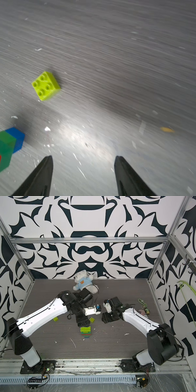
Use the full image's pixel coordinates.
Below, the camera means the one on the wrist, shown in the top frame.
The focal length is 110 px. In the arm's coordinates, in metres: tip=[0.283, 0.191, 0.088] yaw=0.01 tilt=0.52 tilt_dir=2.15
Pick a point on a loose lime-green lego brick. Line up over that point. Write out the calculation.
Loose lime-green lego brick: at (46, 85)
Going straight down, the gripper lands at: (102, 132)
Offset right in the image ≈ -0.085 m
Offset up in the image ≈ 0.068 m
Image right, in the arm's axes = (cos(yaw), sin(yaw)) = (cos(0.01), sin(0.01)) = (1.000, 0.010)
Image up, in the arm's axes = (-sin(yaw), cos(yaw)) = (-0.010, 1.000)
Move = offset right × image right + offset up × image up = -0.085 × (1.000, 0.010) + 0.068 × (-0.010, 1.000) = (-0.086, 0.067) m
Goal = tip + move = (0.283, 0.191) + (-0.086, 0.067) = (0.197, 0.258) m
Length of the move = √((-0.086)² + 0.067²) = 0.109 m
Lined up already (within 0.02 m)? 0.109 ≥ 0.02, so no
